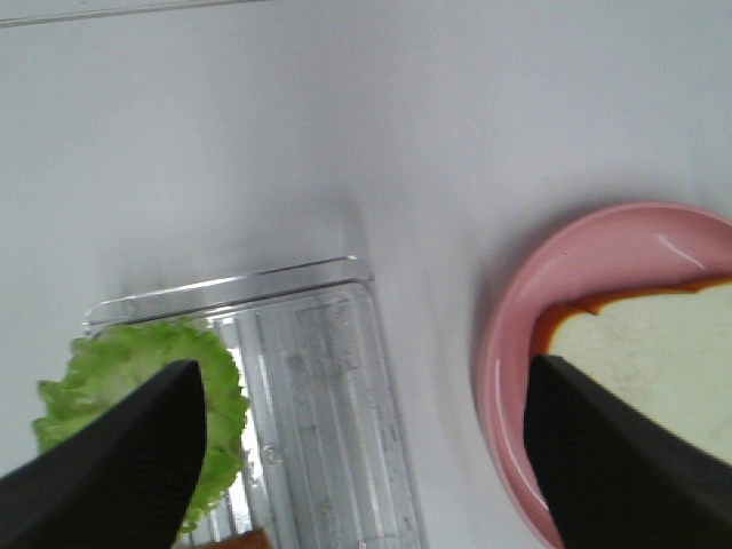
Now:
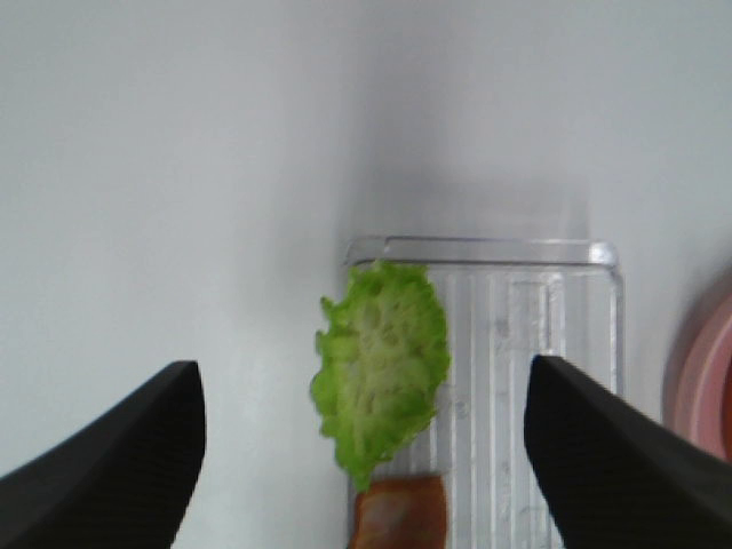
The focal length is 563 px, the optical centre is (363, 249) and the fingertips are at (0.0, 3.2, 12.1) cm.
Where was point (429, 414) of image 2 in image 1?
[235, 468]
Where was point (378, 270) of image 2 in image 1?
[109, 337]
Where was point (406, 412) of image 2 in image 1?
[209, 472]
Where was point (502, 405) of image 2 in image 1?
[312, 440]
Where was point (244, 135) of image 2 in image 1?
out of view
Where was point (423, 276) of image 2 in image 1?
[190, 327]
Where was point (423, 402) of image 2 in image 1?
[226, 457]
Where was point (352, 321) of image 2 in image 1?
[102, 395]
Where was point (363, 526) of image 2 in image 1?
out of view
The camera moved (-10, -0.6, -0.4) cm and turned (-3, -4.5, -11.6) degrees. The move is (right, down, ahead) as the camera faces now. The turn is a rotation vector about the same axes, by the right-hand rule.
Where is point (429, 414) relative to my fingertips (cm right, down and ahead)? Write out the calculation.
In image 1: (235, 468)
Lens distortion: small
Without the rotation = (235, 468) rotated by (3, 4.5, 11.6) degrees = (245, 407)
Parallax in x = 245 - 429 = -184 px
Pixels from centre = 245 - 363 = -118 px
Depth = (focal length * move right - pixels from centre * move ahead) / parallax = (563 * (-10) - (-118) * (-0.4)) / (-184) = (-5630 - 47.2) / (-184) = -5677.2 / (-184) = 30.9 cm
Right of the camera = (x - centre x) * depth / focal length = (429 - 363) * 30.9 / 563 = 3.6 cm
Down from the camera = (y - centre y) * depth / focal length = (414 - 249) * 30.9 / 563 = 9.1 cm
Offset = (right, down, depth) - fingertips = (3.6, 9.1, 30.9) - (0.0, 3.2, 12.1) = (3.6, 5.9, 18.8) cm
If I closed now, would that point be between the fingertips? no
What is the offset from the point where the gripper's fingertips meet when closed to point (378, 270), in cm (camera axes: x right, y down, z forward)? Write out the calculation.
In image 1: (109, 337)
Lens distortion: small
Without the rotation = (109, 337) rotated by (3, 4.5, 11.6) degrees = (152, 258)
Parallax in x = 152 - 378 = -226 px
Pixels from centre = 152 - 363 = -211 px
Depth = (focal length * move right - pixels from centre * move ahead) / parallax = (563 * (-10) - (-211) * (-0.4)) / (-226) = (-5630 - 84.4) / (-226) = -5714.4 / (-226) = 25.3 cm
Right of the camera = (x - centre x) * depth / focal length = (378 - 363) * 25.3 / 563 = 0.7 cm
Down from the camera = (y - centre y) * depth / focal length = (270 - 249) * 25.3 / 563 = 0.9 cm
Offset = (right, down, depth) - fingertips = (0.7, 0.9, 25.3) - (0.0, 3.2, 12.1) = (0.7, -2.3, 13.2) cm
If I closed now, would that point be between the fingertips? no
